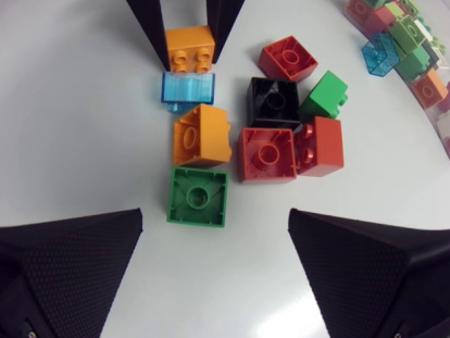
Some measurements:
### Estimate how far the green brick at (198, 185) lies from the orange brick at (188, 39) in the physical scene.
~96 millimetres

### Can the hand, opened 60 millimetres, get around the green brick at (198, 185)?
yes

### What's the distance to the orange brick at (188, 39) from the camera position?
~154 millimetres

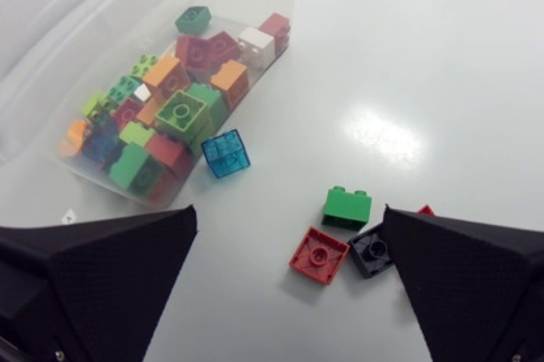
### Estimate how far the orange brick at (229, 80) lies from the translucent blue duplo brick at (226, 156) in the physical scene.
~64 millimetres

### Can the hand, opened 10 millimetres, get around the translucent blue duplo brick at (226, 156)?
no

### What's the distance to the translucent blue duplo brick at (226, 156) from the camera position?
~229 millimetres

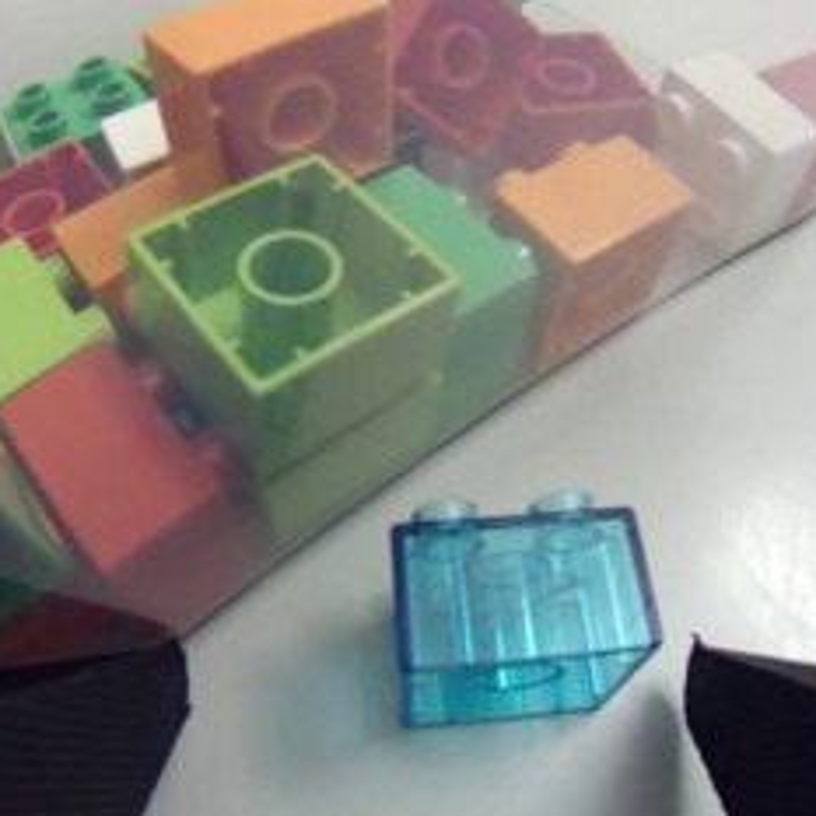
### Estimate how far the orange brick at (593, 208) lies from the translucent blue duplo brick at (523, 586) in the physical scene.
~56 millimetres

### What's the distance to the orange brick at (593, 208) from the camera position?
~110 millimetres

